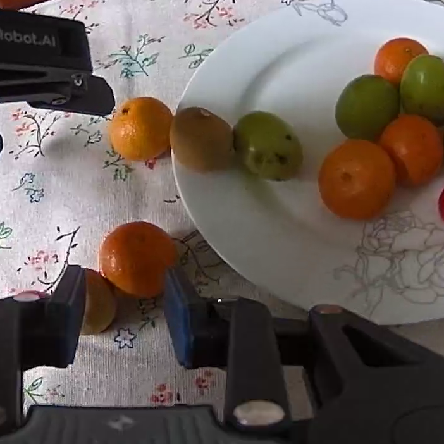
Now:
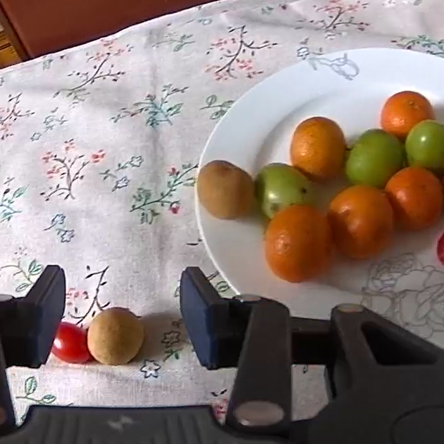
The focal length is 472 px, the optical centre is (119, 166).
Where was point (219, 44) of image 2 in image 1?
out of view
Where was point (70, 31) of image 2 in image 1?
out of view
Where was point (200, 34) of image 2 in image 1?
out of view
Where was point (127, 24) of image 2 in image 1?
out of view
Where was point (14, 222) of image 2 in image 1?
out of view
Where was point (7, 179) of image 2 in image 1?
out of view
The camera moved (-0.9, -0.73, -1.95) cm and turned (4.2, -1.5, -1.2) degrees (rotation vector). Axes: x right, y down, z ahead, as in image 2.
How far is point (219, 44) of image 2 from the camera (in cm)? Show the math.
In image 1: out of view, so can't triangulate
Depth: about 34.6 cm
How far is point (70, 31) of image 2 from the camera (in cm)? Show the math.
In image 1: out of view, so can't triangulate
Depth: about 42.7 cm
